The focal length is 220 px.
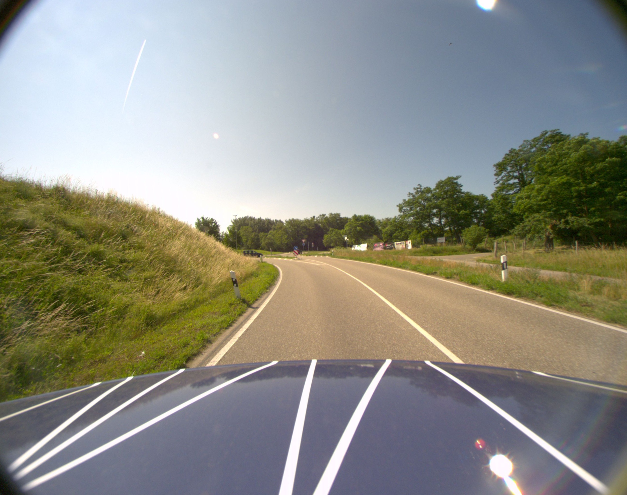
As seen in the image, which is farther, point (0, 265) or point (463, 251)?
point (463, 251)

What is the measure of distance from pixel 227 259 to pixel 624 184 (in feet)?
121

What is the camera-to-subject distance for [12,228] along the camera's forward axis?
5.81 meters

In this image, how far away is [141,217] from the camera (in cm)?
1295

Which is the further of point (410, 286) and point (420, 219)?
point (420, 219)

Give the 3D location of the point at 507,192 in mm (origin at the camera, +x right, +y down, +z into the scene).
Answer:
(44603, -13378, 51053)

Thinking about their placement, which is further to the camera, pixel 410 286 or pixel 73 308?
pixel 410 286

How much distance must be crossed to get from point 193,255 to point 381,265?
1244 centimetres

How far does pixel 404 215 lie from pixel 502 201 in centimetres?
2284

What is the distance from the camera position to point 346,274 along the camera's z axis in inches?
490

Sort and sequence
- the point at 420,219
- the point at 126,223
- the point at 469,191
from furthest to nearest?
the point at 469,191
the point at 420,219
the point at 126,223

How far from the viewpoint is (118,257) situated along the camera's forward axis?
7.87 m

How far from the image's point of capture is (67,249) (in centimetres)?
633

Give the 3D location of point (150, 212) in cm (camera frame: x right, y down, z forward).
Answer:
(-1023, -233, 1370)

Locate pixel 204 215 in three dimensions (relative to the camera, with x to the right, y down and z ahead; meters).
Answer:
(-32.72, -10.17, 65.45)

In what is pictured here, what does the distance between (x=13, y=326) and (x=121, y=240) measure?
6.87 m

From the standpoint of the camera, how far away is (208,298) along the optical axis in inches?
309

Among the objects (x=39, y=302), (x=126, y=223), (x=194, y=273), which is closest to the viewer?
(x=39, y=302)

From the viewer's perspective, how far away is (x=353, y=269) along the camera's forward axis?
14818 millimetres

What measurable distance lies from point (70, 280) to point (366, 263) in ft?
55.3

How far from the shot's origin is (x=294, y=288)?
925cm

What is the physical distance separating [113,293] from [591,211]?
3946 cm

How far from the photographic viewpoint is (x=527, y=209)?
27.2 m
